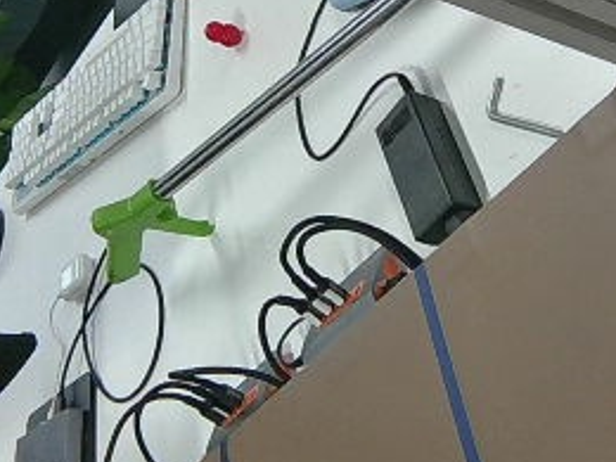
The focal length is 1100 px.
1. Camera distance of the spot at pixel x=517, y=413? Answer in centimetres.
58 centimetres
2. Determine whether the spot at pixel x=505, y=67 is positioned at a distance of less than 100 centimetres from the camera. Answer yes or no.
Yes
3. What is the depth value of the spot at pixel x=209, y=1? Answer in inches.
44 inches
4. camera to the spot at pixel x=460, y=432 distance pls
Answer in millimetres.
615 millimetres
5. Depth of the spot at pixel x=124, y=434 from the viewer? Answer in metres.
1.10 metres
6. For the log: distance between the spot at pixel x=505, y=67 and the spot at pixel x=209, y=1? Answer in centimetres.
47 centimetres
